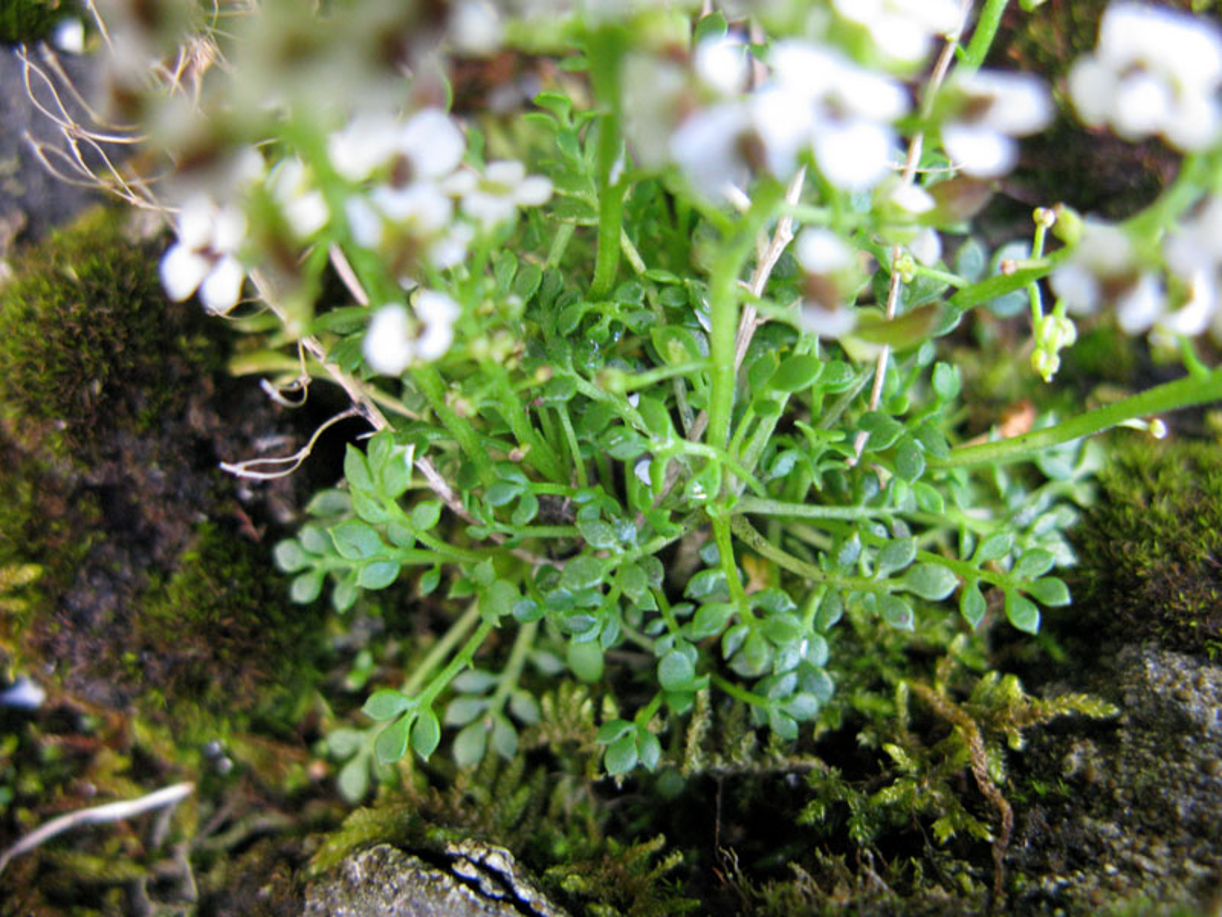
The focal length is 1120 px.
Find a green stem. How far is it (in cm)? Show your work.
Pixel: (608, 155)
Endpoints: (602, 298), (608, 26)
Apparent size = √((608 − 602)² + (298 − 26)²) = 272 px
Actual size ≈ 1.7 cm
Distance = focal length × actual size / apparent size = 1120 × 1.7 / 272 = 7.0 cm
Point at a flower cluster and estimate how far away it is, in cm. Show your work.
Pixel: (375, 213)
Endpoints: (164, 259), (549, 188)
Apparent size = √((549 − 164)² + (259 − 188)²) = 391 px
Actual size ≈ 2.3 cm
Distance = focal length × actual size / apparent size = 1120 × 2.3 / 391 = 6.6 cm
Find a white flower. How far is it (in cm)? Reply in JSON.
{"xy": [828, 115], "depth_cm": 5.8}
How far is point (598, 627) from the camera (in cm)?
8.9
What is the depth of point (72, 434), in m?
0.104
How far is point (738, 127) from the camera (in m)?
0.057
